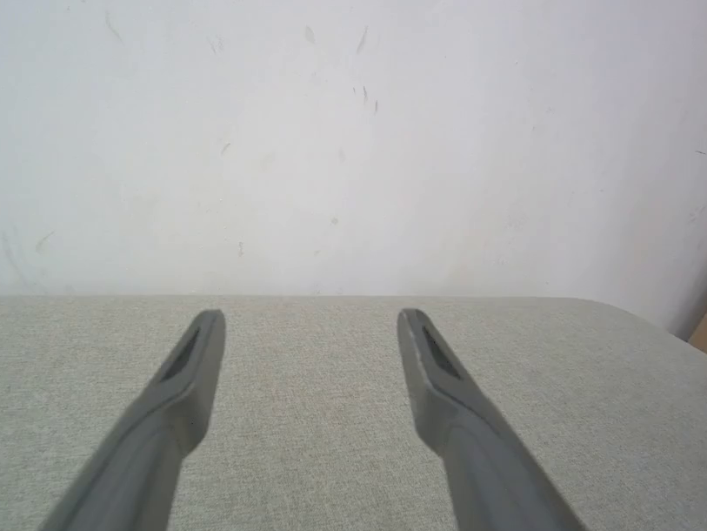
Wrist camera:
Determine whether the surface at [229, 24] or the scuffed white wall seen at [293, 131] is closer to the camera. the surface at [229, 24]
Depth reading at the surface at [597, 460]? 11.0 in
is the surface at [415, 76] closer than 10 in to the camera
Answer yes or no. no
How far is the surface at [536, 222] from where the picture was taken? 27.6 in
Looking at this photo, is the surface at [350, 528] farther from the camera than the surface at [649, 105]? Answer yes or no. no
